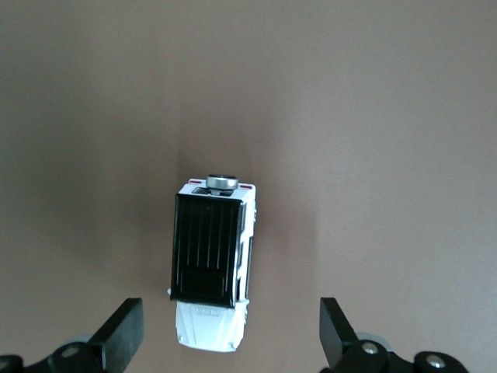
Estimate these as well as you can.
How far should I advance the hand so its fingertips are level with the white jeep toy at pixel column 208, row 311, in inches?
1.1 in forward.
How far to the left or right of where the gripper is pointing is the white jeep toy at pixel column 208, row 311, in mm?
It comes to 17 mm left.
